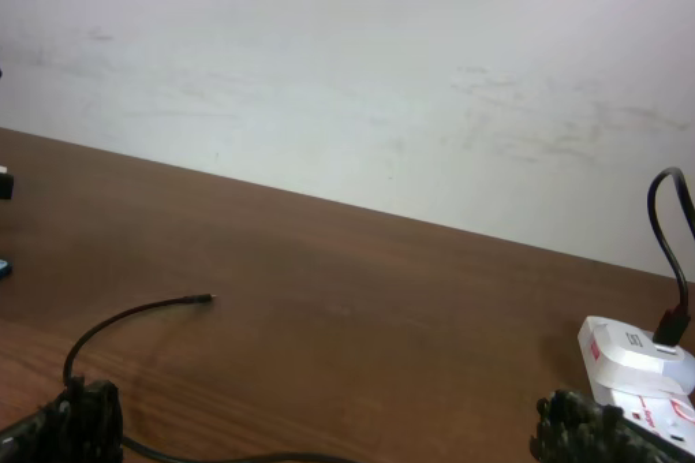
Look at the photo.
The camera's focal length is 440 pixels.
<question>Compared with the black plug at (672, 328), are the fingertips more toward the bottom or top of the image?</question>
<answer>bottom</answer>
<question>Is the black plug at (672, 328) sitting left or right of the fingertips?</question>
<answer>right</answer>
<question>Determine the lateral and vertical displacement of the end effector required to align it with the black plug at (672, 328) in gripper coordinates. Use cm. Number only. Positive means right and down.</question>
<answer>(25, 12)</answer>
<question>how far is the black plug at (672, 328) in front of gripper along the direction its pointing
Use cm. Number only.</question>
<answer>20</answer>
